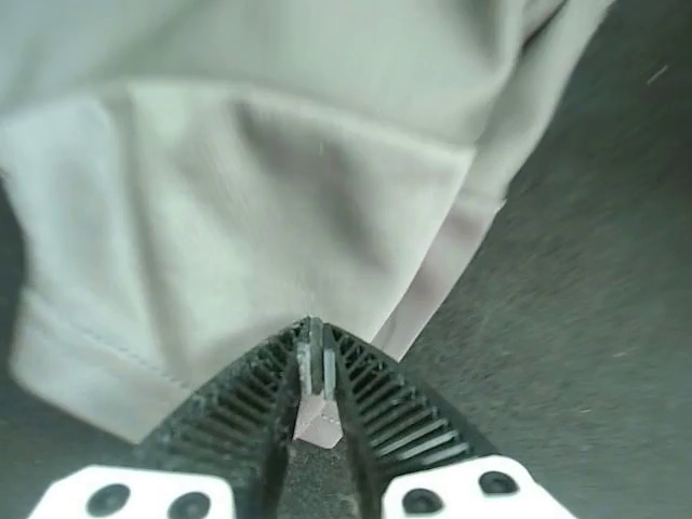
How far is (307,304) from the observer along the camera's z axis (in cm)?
14.5

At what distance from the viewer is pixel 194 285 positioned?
0.145 m

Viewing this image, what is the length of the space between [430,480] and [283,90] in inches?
3.85

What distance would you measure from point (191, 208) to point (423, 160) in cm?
6.6

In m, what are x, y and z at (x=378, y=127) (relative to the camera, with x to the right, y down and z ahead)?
(0.010, -0.033, 0.129)

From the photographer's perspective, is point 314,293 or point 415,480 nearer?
point 415,480

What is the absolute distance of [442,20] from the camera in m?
0.125

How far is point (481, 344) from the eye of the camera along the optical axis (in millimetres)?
166

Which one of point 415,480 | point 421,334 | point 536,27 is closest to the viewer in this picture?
point 415,480

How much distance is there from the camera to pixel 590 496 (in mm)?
187

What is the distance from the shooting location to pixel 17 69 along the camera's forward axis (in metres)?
0.133

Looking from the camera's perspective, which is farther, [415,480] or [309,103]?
[309,103]

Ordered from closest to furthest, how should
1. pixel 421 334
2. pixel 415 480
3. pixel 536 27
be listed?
pixel 415 480, pixel 536 27, pixel 421 334

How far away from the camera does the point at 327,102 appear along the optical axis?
5.05 inches

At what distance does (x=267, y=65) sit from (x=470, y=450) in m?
0.102

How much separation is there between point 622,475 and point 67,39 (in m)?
0.231

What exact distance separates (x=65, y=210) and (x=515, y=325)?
14.3 centimetres

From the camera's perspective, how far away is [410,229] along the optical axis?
0.450ft

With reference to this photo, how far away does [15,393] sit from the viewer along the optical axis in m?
0.180

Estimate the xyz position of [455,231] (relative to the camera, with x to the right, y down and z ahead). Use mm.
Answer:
(34, -6, 146)

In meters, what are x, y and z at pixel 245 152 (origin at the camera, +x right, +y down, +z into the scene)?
(-0.026, -0.027, 0.134)

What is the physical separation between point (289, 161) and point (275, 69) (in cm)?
2.4
